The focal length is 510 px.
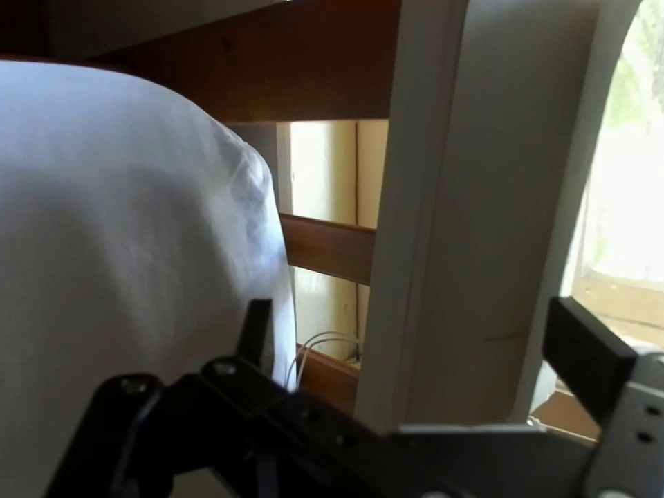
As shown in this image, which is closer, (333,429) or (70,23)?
(333,429)

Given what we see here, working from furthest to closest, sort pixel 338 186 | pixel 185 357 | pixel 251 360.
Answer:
pixel 338 186 → pixel 185 357 → pixel 251 360

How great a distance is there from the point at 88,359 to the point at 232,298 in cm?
8.2

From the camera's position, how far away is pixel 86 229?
0.220m

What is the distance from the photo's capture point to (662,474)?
76 mm

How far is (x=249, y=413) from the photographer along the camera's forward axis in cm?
9.6

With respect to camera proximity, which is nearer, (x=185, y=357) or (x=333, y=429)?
(x=333, y=429)

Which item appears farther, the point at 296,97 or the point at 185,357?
the point at 296,97

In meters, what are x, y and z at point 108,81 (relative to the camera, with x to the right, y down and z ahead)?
(-0.117, -0.087, 0.262)

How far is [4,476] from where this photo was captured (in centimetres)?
20.5

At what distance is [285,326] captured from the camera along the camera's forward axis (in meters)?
0.332

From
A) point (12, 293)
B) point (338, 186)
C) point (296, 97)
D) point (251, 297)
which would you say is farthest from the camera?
point (338, 186)

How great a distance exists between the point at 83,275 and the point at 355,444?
17.7 cm

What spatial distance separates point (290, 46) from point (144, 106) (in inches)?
4.13

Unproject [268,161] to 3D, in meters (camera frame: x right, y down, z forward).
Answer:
(-0.056, -0.078, 0.449)

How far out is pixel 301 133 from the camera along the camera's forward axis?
44.2 cm

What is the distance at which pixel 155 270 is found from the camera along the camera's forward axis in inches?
9.62

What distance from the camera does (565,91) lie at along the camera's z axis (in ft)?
0.695

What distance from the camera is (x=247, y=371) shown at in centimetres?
11.3

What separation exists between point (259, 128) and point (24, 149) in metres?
0.253

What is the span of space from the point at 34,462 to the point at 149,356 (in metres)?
0.063

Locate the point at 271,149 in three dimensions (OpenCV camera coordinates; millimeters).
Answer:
(-53, -87, 445)

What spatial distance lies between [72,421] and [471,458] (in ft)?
0.648
